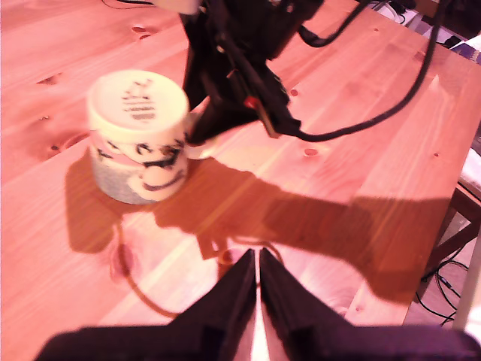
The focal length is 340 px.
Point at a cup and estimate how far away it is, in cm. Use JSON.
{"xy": [139, 139], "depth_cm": 24.1}
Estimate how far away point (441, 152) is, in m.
0.43
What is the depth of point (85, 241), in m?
0.27
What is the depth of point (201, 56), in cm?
27.3
